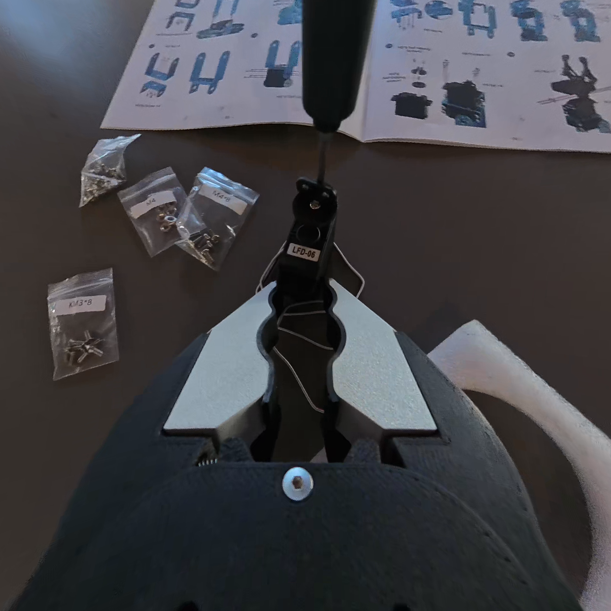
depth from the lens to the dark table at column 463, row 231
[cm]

16.3

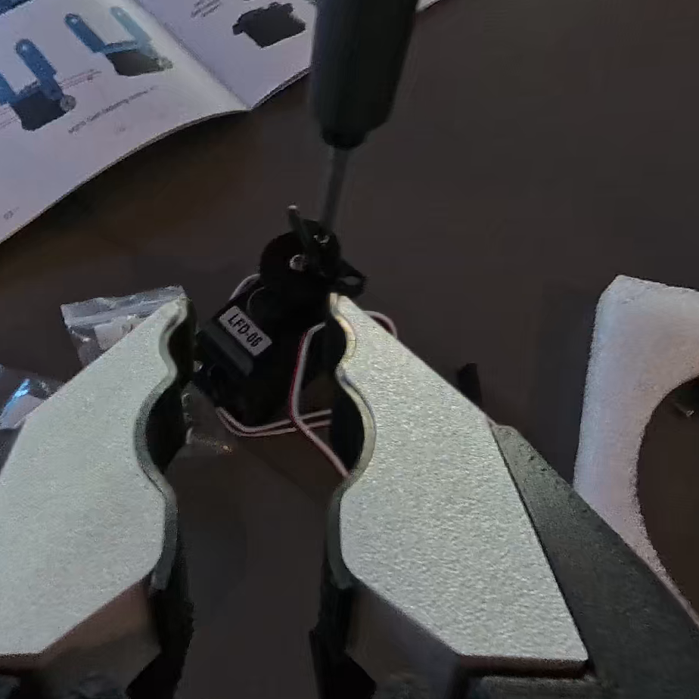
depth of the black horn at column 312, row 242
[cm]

15.3

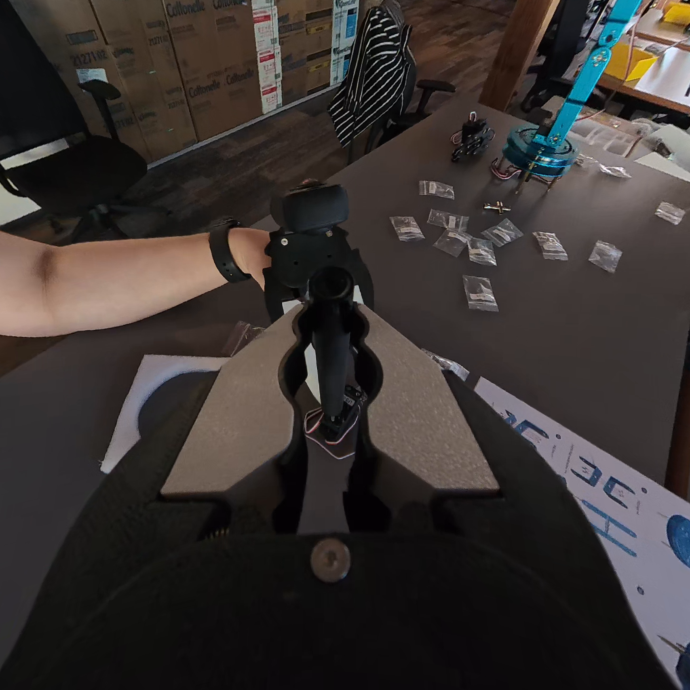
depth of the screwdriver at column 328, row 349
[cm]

14.5

